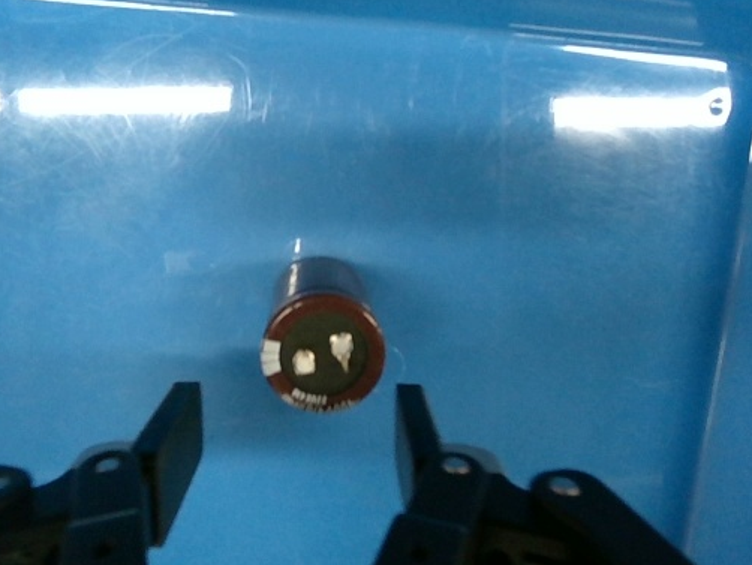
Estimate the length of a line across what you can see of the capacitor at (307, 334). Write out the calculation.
True size ≈ 2.8 cm
Opposite edges: (264, 334), (382, 334)
Apparent size = 382 − 264 = 118 px
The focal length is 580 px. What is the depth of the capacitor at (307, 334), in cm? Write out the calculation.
Depth = focal length × true size ÷ apparent size = 580 × 2.8 ÷ 118 = 13.8 cm
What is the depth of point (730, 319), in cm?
19.0
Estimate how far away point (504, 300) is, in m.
0.188
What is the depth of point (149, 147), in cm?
17.8
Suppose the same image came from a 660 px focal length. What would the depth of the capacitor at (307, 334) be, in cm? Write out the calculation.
Depth = focal length × true size ÷ apparent size = 660 × 2.8 ÷ 118 = 15.7 cm
